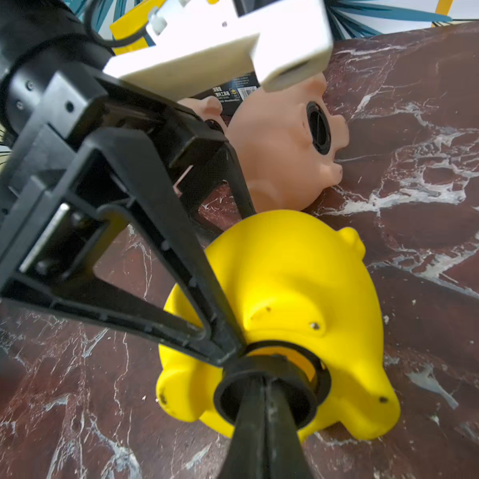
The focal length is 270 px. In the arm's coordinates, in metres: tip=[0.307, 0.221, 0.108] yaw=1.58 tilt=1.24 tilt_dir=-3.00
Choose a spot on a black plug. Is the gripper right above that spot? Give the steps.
Black plug: at (223, 393)
Going straight down, the gripper lands at: (323, 437)
Offset right in the image ≈ -0.011 m
Offset up in the image ≈ -0.002 m
Image right, in the arm's axes = (cos(yaw), sin(yaw)) = (cos(1.58), sin(1.58)) = (-0.009, 1.000)
Image up, in the arm's axes = (-sin(yaw), cos(yaw)) = (-1.000, -0.009)
Move = offset right × image right + offset up × image up = -0.011 × (-0.009, 1.000) + (-0.002) × (-1.000, -0.009) = (0.002, -0.011) m
New position = tip + move = (0.307, 0.221) + (0.002, -0.011) = (0.309, 0.210) m
Distance to move = √(0.002² + (-0.011)²) = 0.011 m
Lined up (within 0.02 m)? 0.011 < 0.02, so yes
